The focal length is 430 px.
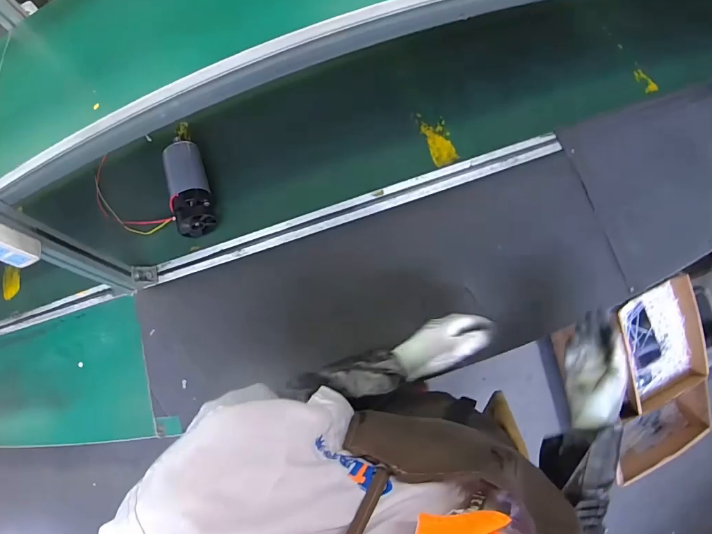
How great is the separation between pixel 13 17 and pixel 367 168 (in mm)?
761

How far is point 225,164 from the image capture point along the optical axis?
0.818 meters

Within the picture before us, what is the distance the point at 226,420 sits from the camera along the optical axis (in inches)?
9.37

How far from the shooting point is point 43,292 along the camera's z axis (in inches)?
32.33

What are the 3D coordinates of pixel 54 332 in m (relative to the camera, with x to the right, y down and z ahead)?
(-0.671, 0.166, 0.789)

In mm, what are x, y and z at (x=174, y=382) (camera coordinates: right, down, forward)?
(-328, 222, 725)

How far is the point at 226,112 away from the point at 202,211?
251 mm

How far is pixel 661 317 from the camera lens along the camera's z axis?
977mm

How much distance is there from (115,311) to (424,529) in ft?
2.583

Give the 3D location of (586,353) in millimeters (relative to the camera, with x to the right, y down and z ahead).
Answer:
(319, 119, 515)

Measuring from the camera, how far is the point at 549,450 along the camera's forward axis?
0.459 metres

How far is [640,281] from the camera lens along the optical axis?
2.176 ft

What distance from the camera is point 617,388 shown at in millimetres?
457

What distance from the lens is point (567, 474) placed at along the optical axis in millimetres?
426

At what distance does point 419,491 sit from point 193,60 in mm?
766

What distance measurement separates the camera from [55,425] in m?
0.797
